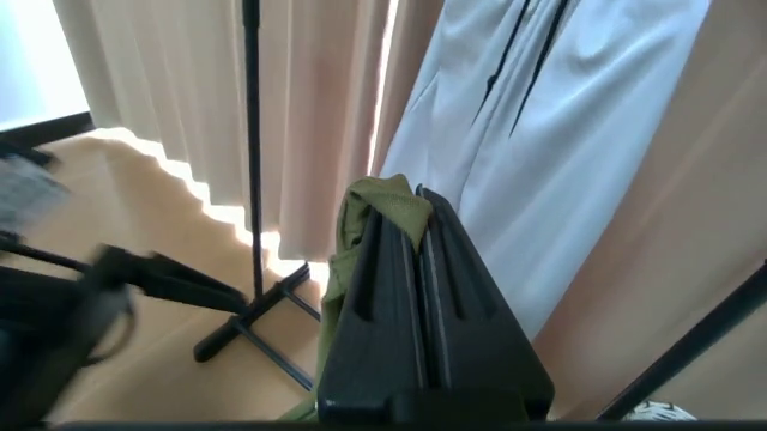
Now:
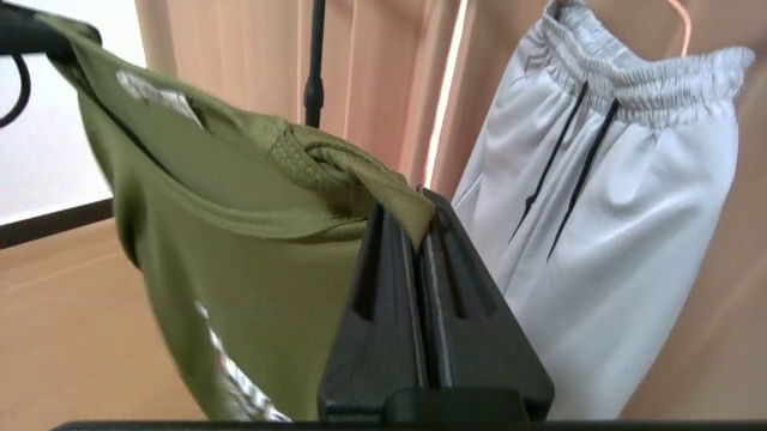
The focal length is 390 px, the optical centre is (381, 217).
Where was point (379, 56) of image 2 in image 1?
out of view
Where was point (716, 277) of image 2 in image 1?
[657, 166]
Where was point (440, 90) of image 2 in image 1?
out of view
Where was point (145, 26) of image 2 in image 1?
out of view
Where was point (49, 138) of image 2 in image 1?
out of view
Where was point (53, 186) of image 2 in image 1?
out of view
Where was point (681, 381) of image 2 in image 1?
[617, 267]
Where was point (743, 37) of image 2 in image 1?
out of view
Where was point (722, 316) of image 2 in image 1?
[658, 204]
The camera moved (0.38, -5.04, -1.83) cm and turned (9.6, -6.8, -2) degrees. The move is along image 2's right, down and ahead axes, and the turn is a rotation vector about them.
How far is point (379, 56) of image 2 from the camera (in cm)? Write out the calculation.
Match in image 1: out of view, so can't triangulate
Depth ~ 66.3 cm
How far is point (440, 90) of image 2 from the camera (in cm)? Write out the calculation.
Match in image 1: out of view, so can't triangulate
Depth ~ 64.6 cm
